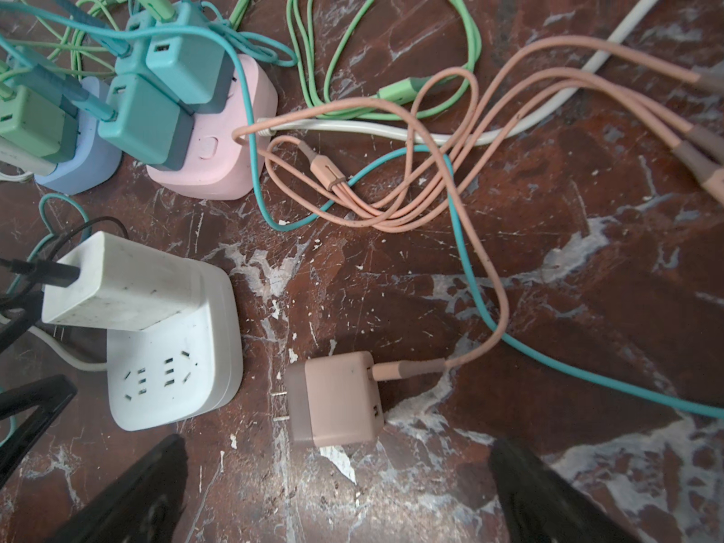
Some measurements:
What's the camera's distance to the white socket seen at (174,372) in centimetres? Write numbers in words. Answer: Eighteen centimetres.
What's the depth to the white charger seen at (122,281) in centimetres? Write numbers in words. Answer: Fourteen centimetres.
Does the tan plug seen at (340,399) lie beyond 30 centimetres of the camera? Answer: Nope.
